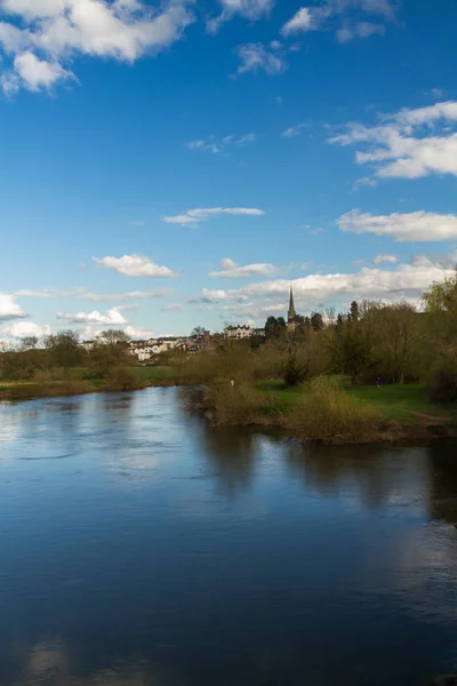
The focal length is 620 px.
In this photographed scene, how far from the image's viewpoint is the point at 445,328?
3722 cm

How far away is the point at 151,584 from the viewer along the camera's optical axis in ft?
45.9

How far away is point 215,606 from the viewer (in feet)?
41.8

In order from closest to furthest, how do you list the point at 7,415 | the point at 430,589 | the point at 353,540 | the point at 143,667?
the point at 143,667 < the point at 430,589 < the point at 353,540 < the point at 7,415

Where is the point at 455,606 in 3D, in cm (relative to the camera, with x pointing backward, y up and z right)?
(-1230, -519, 447)

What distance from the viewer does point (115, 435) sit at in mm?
36625

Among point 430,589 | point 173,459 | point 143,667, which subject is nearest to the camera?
point 143,667

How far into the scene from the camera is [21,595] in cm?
1350

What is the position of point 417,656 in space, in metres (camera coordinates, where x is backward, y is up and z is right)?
(-10.58, -5.32, 3.21)

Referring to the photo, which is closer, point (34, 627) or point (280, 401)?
point (34, 627)

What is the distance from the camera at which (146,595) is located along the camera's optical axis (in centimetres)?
1342

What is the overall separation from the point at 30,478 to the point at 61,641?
1423 cm

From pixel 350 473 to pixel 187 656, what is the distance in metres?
14.7

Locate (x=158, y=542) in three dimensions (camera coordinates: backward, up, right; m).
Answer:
(-16.81, -5.37, -1.89)

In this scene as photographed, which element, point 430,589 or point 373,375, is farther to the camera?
point 373,375

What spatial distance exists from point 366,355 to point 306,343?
20.9 feet

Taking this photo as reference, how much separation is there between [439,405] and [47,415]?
93.5ft

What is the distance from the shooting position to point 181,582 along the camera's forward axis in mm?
14023

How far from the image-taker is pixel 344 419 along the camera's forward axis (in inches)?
1238

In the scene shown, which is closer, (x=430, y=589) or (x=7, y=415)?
(x=430, y=589)

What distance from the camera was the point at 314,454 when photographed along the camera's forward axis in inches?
1137

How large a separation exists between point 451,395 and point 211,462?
1670cm

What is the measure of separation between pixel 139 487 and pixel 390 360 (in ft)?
102
